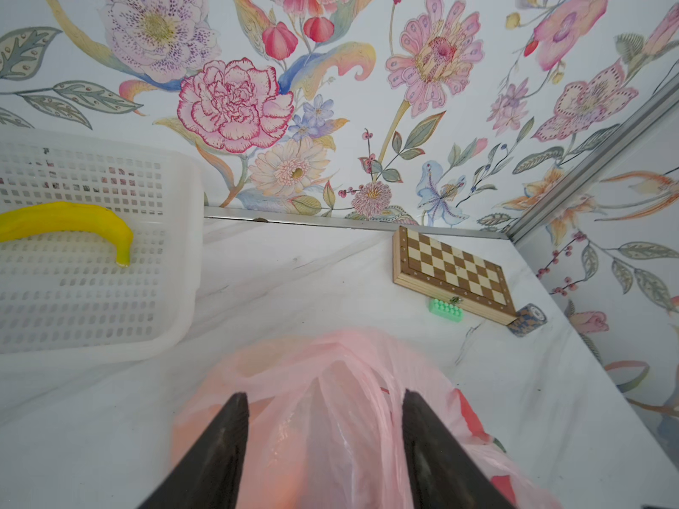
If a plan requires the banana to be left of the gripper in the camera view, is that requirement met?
Yes.

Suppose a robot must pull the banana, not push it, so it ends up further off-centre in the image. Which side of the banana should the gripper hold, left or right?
Left.

